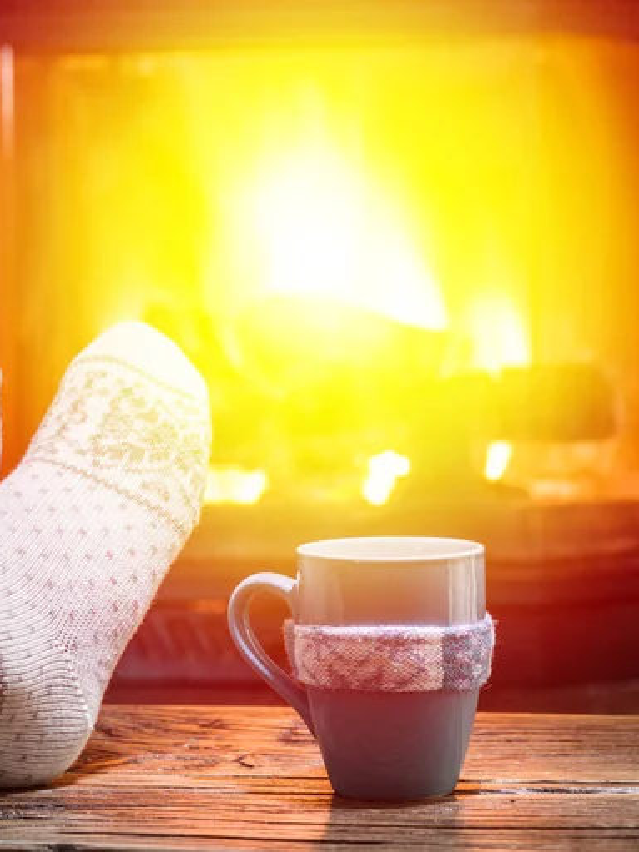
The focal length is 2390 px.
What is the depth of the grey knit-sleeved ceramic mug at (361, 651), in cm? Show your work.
Edges: (228, 628), (495, 628)
Actual span ≈ 12.1 cm
Apparent span = 495 − 228 = 267 px
Depth = focal length × actual span ÷ apparent span = 2390 × 12.1 ÷ 267 = 108.3 cm
